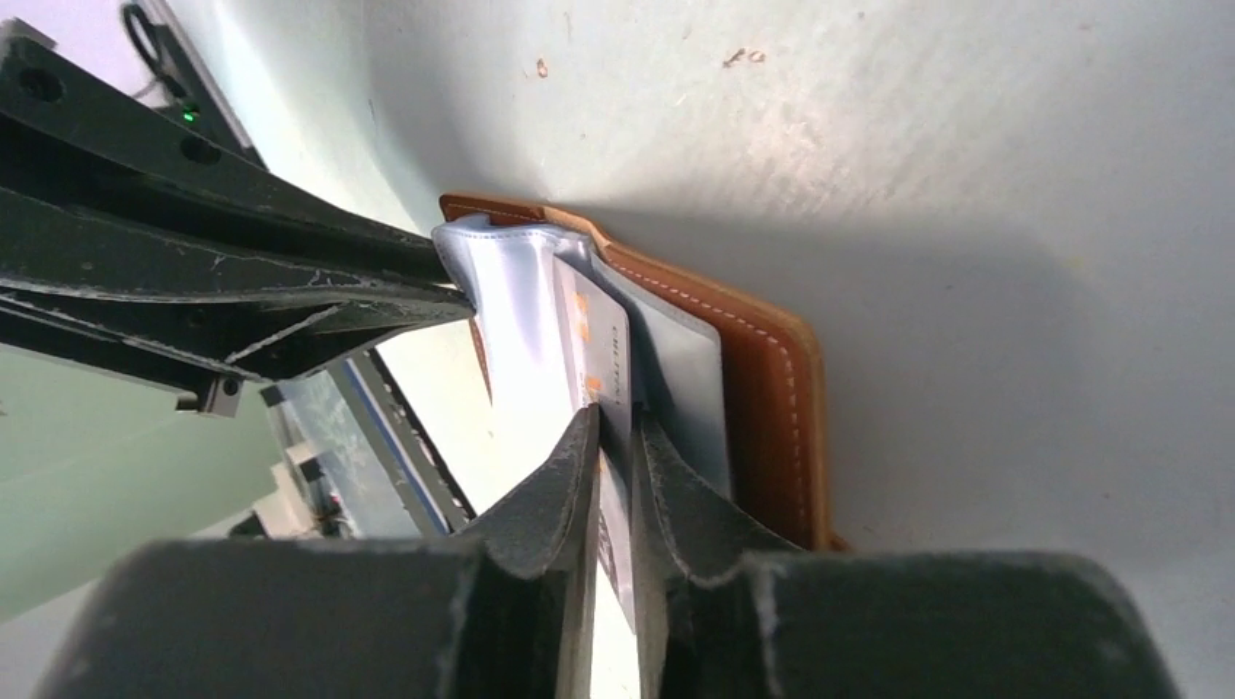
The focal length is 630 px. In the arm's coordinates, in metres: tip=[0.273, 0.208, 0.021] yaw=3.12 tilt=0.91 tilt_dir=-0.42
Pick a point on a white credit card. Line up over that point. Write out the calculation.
White credit card: at (593, 313)
Going straight down, the gripper lands at: (656, 399)
Error right in the image ~ -0.012 m
Error up in the image ~ 0.024 m
Image right, in the arm's axes = (cos(yaw), sin(yaw)) = (cos(3.12), sin(3.12)) = (-1.000, 0.022)
Image up, in the arm's axes = (-sin(yaw), cos(yaw)) = (-0.022, -1.000)
Move = error right * image right + error up * image up = -0.012 * (-1.000, 0.022) + 0.024 * (-0.022, -1.000) = (0.011, -0.024) m
New position = tip + move = (0.273, 0.208) + (0.011, -0.024) = (0.284, 0.184) m
Length of the move = sqrt(0.011**2 + (-0.024)**2) = 0.026 m
Lined up to begin with (within 0.02 m)? 0.026 >= 0.02, so no
